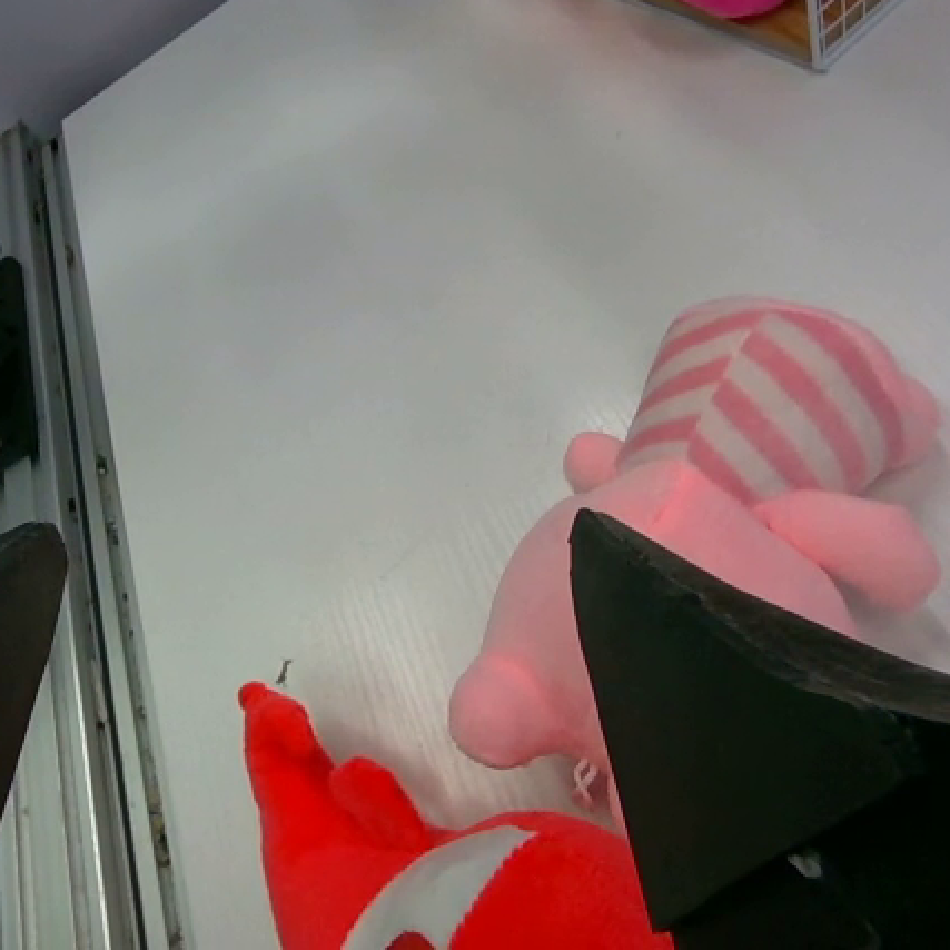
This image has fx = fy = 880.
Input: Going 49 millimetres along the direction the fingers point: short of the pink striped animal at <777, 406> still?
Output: Yes
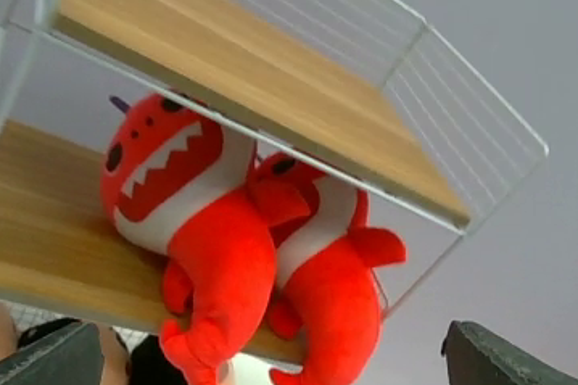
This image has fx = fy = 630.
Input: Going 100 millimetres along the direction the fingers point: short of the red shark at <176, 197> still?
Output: Yes
